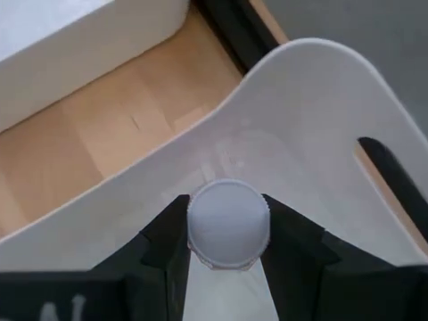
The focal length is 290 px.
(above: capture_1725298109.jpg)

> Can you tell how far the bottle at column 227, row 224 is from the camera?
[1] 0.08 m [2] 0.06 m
1
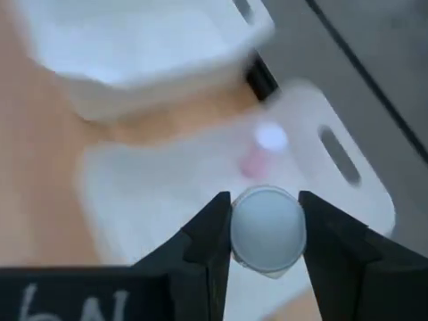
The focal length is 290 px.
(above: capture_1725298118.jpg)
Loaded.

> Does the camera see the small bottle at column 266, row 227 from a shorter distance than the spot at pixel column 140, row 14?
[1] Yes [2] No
1
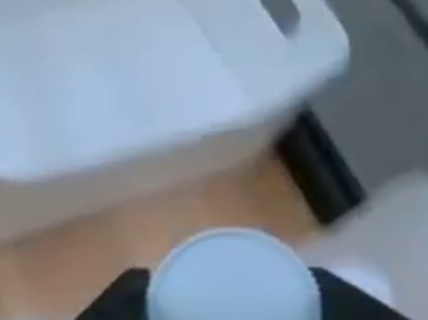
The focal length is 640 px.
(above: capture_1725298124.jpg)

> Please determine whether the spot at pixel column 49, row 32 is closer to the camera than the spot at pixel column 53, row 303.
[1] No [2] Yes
1
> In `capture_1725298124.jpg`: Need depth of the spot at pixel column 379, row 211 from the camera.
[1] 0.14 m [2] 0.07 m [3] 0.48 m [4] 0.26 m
4
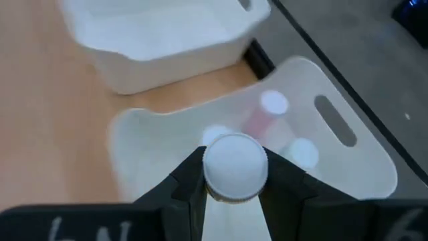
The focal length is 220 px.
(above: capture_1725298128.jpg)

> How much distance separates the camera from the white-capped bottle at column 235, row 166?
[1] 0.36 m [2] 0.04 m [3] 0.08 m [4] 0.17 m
3
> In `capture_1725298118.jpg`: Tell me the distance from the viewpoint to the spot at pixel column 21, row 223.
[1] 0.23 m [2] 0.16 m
1
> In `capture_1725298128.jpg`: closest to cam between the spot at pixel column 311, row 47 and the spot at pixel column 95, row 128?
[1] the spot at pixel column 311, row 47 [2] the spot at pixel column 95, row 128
2
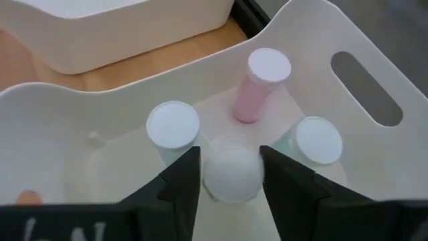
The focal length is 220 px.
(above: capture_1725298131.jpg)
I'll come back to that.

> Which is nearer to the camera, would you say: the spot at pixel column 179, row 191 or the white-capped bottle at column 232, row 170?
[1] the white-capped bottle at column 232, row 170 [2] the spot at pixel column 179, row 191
2
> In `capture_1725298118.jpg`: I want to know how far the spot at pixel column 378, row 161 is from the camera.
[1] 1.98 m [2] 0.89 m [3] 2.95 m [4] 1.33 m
4
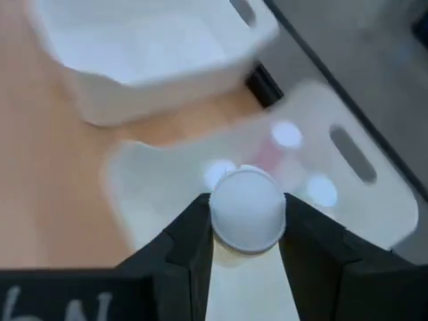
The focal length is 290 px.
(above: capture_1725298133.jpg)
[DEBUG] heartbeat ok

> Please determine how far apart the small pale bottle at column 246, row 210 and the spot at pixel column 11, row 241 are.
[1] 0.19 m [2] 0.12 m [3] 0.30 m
1
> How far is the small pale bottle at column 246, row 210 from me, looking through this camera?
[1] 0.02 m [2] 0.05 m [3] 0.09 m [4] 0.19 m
3
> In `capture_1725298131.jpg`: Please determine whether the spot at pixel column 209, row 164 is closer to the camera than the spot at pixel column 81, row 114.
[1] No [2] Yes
2
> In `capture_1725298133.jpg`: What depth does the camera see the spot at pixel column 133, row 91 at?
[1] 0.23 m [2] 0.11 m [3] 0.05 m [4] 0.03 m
1
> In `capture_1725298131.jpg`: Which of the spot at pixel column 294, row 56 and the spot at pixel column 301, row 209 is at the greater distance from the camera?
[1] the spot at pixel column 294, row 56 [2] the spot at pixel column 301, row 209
1
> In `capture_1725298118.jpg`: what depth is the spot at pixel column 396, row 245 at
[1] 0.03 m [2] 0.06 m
2
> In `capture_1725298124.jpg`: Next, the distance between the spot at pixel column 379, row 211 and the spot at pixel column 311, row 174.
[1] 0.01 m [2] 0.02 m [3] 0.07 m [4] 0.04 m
3
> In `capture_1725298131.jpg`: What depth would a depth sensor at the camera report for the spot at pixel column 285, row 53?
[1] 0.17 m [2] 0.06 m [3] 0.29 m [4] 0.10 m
1
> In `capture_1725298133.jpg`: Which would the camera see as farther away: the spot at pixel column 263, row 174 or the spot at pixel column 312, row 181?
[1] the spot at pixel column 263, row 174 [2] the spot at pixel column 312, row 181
2
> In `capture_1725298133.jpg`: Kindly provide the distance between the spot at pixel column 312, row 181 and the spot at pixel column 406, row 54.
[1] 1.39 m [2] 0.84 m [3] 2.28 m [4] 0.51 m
3
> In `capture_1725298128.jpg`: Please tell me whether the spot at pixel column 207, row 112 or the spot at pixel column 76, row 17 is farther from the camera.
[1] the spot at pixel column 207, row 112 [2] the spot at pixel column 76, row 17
2
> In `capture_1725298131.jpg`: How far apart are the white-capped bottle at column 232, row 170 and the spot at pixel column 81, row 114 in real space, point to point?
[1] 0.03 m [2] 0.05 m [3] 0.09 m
3
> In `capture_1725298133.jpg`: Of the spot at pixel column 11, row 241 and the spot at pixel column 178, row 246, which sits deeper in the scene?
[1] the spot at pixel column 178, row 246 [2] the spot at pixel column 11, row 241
2
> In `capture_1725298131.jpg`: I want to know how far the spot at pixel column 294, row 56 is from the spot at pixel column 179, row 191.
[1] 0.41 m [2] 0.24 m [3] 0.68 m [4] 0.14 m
4
